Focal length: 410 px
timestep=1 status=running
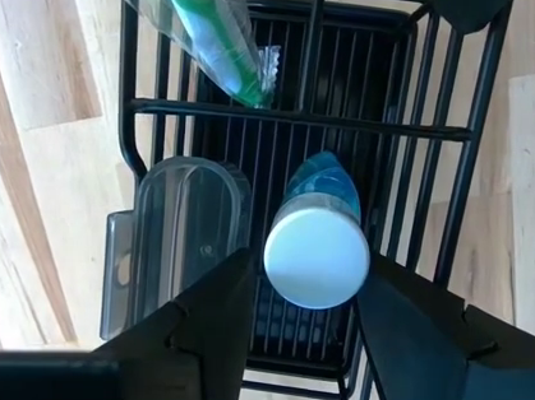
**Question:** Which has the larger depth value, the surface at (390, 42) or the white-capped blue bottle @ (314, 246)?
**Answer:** As for the surface at (390, 42) and the white-capped blue bottle @ (314, 246), the farther away is the surface at (390, 42).

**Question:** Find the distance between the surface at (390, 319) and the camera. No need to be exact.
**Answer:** The picture puts the surface at (390, 319) at a depth of 84 mm.

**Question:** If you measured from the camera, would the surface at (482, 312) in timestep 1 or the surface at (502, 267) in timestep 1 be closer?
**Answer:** The nearer to the camera, of the surface at (482, 312) in timestep 1 and the surface at (502, 267) in timestep 1, is the surface at (482, 312) in timestep 1.

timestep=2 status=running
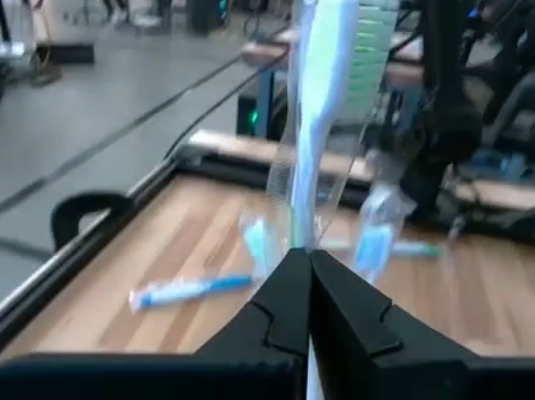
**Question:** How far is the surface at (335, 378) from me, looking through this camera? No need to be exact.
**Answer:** The surface at (335, 378) has a depth from the camera of 77 mm.

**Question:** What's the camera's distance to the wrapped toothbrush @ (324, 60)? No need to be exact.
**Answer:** In camera coordinates, the wrapped toothbrush @ (324, 60) has a depth of 104 mm.

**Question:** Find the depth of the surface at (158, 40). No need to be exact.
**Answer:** The camera is separated from the surface at (158, 40) by 5031 mm.

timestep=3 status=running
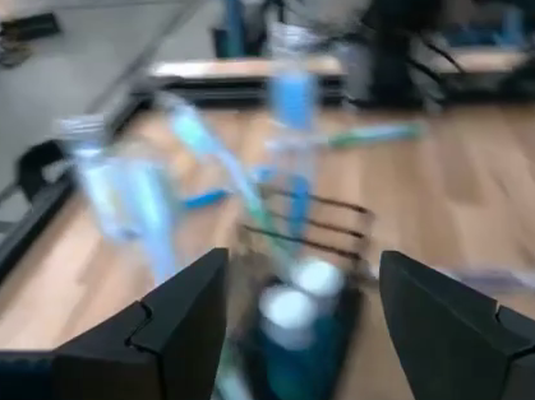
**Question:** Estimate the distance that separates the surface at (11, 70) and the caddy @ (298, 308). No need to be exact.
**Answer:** Taking depth into account, the surface at (11, 70) and the caddy @ (298, 308) are 3724 mm apart.

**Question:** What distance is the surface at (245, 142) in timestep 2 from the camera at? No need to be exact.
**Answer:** Looking through the camera, the surface at (245, 142) in timestep 2 is about 742 mm away.

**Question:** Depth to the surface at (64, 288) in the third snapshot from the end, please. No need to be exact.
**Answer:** The surface at (64, 288) in the third snapshot from the end appears at a camera distance of 213 mm.

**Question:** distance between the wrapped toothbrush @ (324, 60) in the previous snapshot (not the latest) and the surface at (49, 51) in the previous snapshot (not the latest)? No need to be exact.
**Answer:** Measured point to point, the wrapped toothbrush @ (324, 60) in the previous snapshot (not the latest) and the surface at (49, 51) in the previous snapshot (not the latest) are 4265 mm apart.

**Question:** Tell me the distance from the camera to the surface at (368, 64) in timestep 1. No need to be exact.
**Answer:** Relative to the camera, the surface at (368, 64) in timestep 1 sits at a depth of 167 mm.

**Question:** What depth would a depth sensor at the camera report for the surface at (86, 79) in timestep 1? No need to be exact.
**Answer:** The camera sees the surface at (86, 79) in timestep 1 at a depth of 188 mm.

